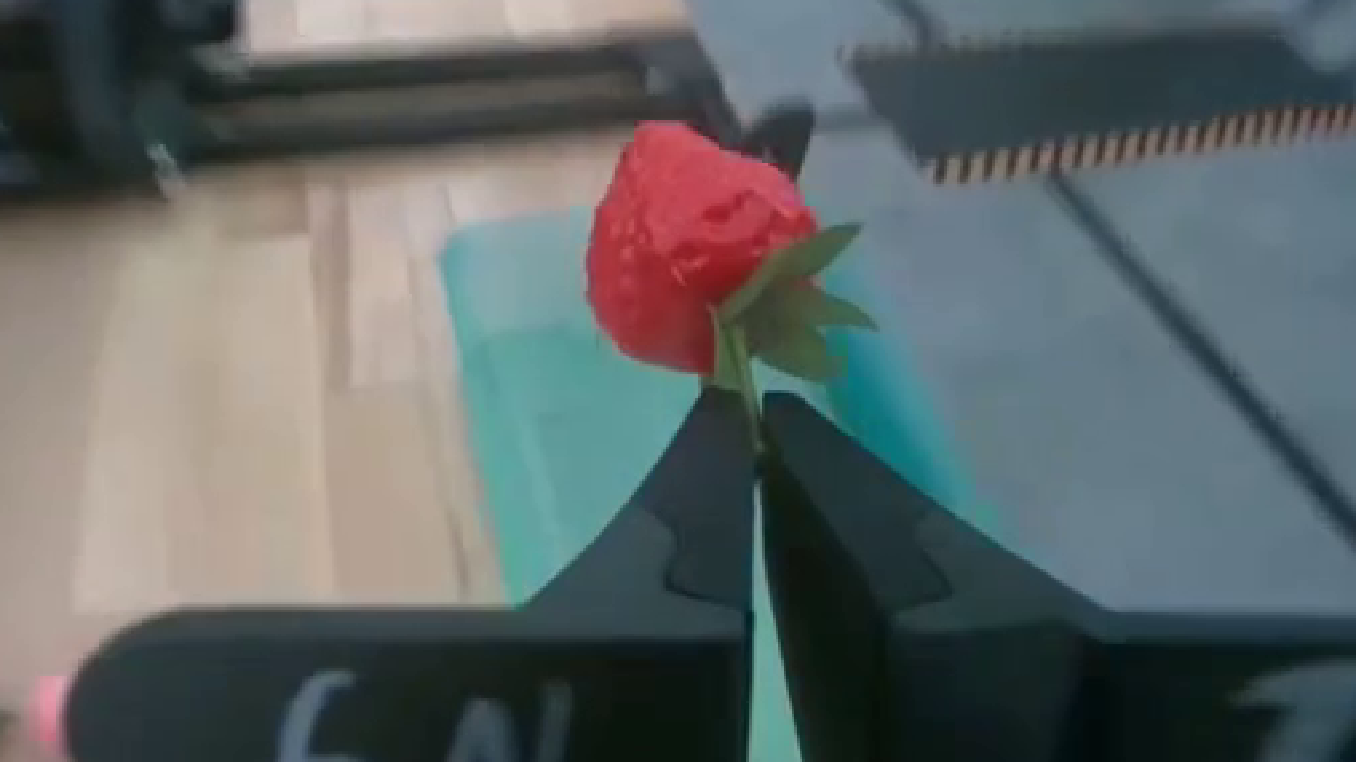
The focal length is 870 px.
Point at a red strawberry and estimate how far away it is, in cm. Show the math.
Position in the image: (699, 209)
Edge pixels: (636, 356), (737, 155)
Size in the image = √((737 − 636)² + (356 − 155)²) = 225 px
True size ≈ 2.9 cm
Depth = focal length × true size / size in the image = 870 × 2.9 / 225 = 11.2 cm
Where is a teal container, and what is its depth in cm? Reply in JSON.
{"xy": [576, 413], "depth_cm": 41.8}
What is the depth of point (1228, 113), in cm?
228.7
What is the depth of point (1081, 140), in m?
2.088
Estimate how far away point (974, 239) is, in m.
1.853
